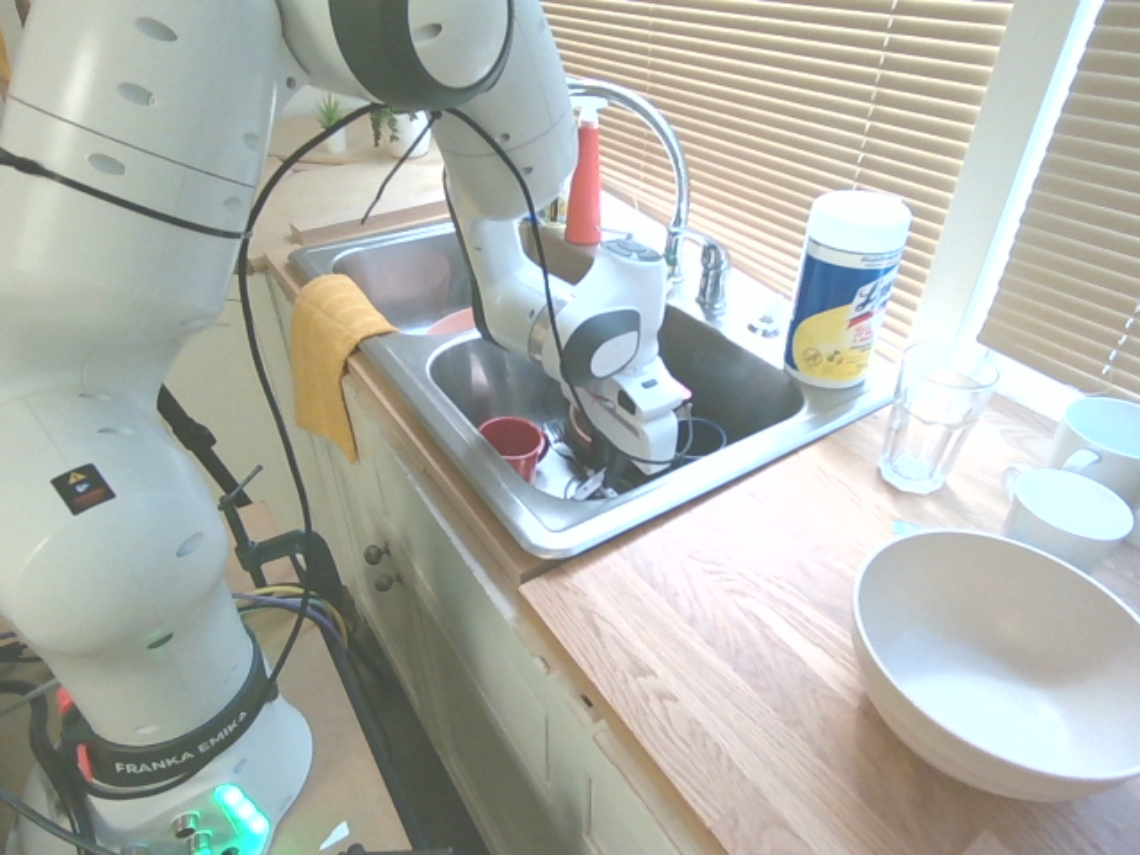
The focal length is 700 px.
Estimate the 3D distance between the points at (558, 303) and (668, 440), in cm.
21.6
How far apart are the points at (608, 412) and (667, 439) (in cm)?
9.1
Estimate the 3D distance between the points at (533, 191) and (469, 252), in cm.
16.9
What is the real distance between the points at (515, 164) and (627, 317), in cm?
23.8
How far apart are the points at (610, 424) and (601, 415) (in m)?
0.020
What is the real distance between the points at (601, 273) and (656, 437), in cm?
19.9
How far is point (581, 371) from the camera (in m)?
0.701
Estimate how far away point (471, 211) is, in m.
0.592
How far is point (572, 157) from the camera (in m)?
0.537
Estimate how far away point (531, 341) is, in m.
0.715
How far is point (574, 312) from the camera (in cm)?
69.3
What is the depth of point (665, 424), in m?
0.803
